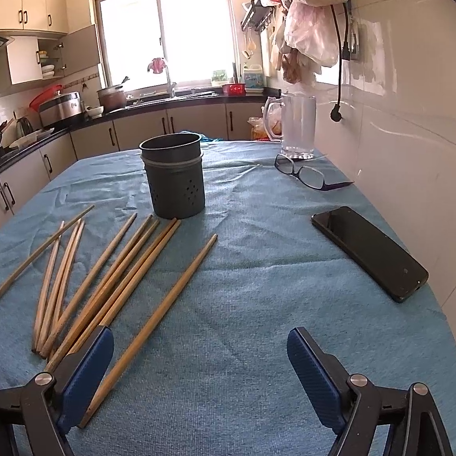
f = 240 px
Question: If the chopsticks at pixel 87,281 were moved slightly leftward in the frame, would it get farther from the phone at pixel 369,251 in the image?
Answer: Yes.

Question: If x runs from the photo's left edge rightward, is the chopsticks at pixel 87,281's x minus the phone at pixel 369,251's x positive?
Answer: No.

